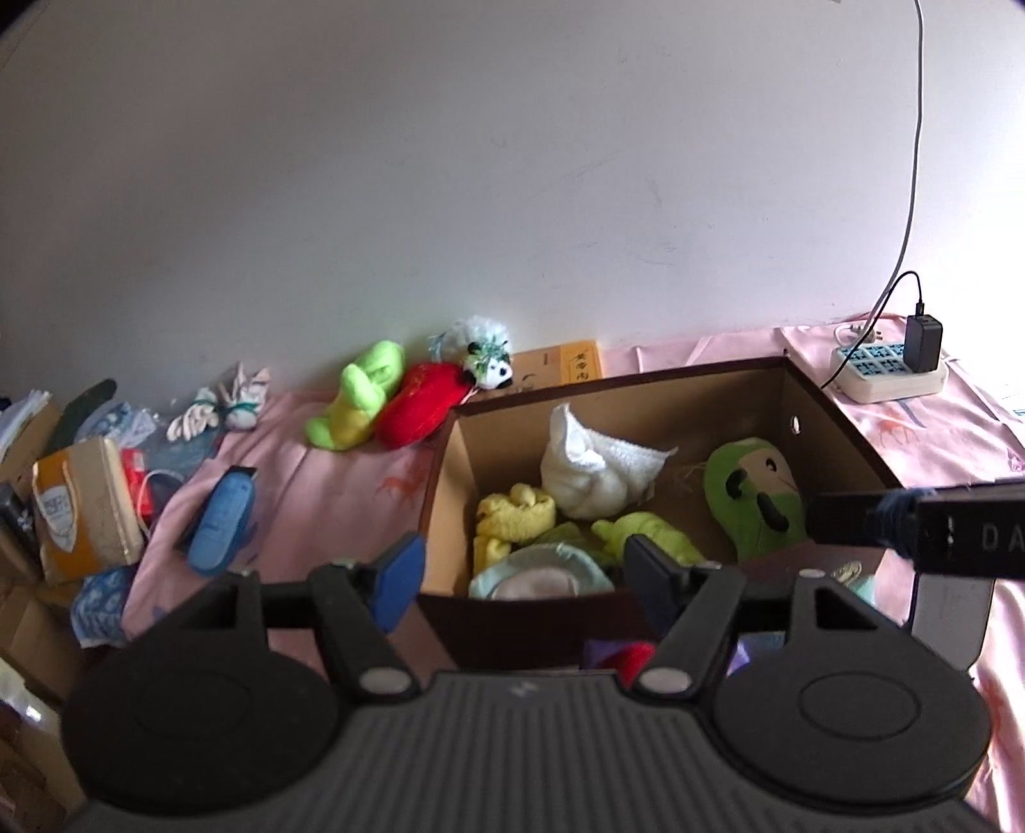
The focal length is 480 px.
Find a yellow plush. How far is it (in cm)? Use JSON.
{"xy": [512, 512], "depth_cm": 39.2}
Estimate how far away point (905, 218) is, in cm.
53.9
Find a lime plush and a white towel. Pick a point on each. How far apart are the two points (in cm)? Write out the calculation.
Lime plush: at (358, 397), depth ≈ 57.2 cm
White towel: at (596, 468), depth ≈ 37.8 cm
Difference across the image ≈ 27.6 cm
Depth difference = 57.2 - 37.8 = 19.4 cm
Total distance = √(difference across the image² + depth difference²) = √(27.6² + 19.4²) = 33.7 cm
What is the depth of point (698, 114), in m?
0.508
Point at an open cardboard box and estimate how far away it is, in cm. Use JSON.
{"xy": [833, 411], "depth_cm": 32.1}
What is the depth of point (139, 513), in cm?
51.9
